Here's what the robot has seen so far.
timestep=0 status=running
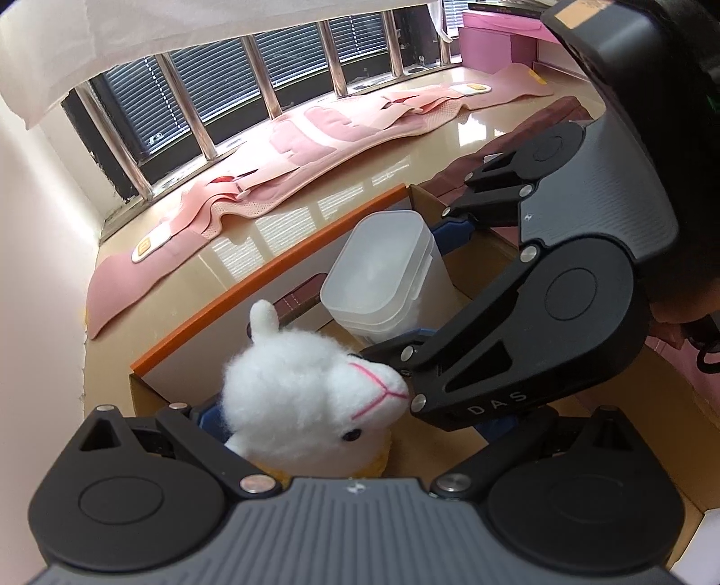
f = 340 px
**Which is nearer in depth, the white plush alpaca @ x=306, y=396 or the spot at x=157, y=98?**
white plush alpaca @ x=306, y=396

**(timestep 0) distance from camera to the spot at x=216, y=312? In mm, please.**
189

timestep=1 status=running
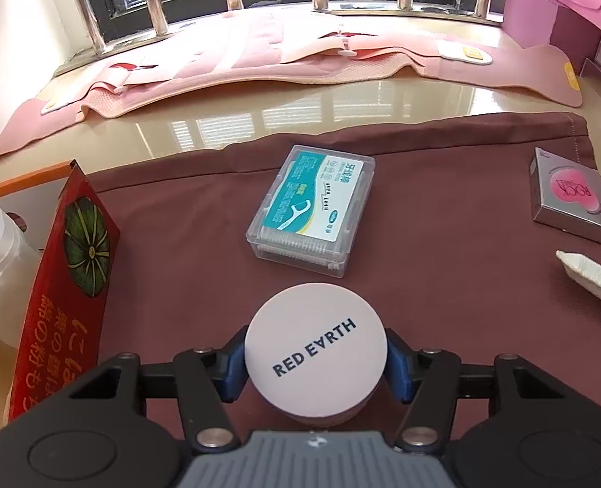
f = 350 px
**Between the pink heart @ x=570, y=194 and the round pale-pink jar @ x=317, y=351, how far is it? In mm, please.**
216

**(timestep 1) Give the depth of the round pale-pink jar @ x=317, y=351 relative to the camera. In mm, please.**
125

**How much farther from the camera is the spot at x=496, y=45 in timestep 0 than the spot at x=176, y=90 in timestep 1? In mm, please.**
140

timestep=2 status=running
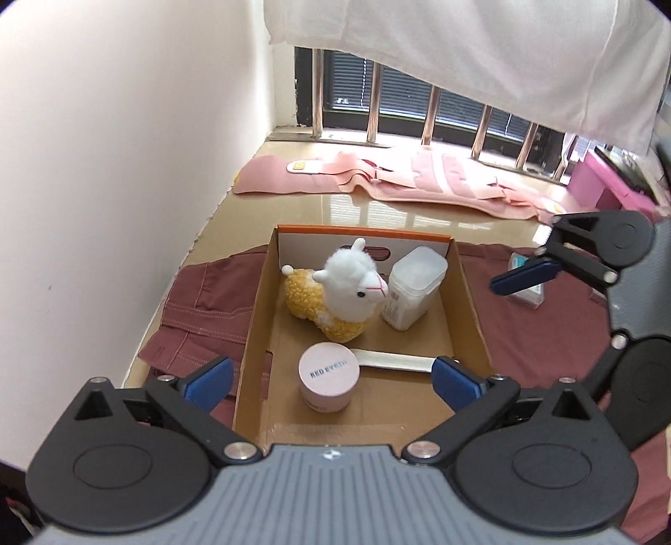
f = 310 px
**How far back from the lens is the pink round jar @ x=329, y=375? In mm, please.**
271

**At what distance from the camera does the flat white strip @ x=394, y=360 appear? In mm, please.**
324

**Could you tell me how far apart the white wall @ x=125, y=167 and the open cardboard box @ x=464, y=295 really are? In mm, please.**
405

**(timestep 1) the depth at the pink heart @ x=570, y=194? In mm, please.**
198

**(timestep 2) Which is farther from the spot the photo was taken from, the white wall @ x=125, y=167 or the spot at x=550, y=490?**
white wall @ x=125, y=167

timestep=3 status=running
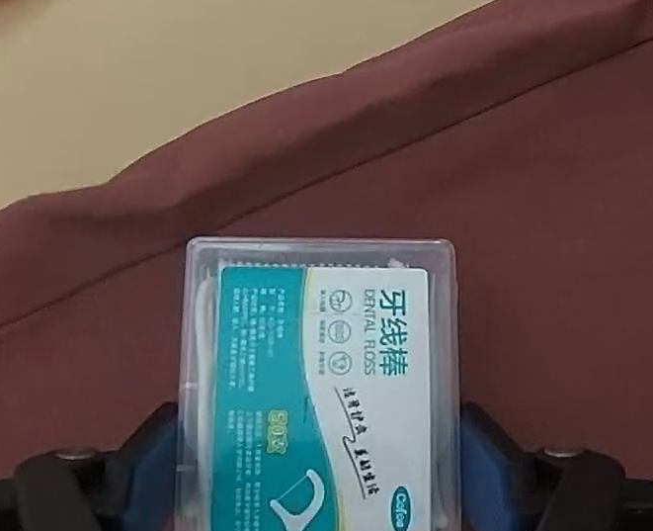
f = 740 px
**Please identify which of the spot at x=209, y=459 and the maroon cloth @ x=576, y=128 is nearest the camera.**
spot at x=209, y=459

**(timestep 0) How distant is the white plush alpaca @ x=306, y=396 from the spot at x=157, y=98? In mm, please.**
641

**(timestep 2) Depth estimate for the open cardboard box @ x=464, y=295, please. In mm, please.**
333

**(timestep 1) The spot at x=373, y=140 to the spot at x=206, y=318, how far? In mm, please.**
169

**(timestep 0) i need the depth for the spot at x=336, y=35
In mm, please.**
532

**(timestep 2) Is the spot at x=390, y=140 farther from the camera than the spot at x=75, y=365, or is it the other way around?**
spot at x=390, y=140

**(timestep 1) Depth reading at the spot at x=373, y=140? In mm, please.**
248

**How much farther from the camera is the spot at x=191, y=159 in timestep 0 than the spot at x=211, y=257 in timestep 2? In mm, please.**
94

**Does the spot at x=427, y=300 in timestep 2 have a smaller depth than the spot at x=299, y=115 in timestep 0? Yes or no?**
Yes.

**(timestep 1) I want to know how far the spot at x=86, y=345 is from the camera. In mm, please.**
170

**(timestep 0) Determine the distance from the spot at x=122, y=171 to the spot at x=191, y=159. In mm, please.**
144

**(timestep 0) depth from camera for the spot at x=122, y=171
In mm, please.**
492

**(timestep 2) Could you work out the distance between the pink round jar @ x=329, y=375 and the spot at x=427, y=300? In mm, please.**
144

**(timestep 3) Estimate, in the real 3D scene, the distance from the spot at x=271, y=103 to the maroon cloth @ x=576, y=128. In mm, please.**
89

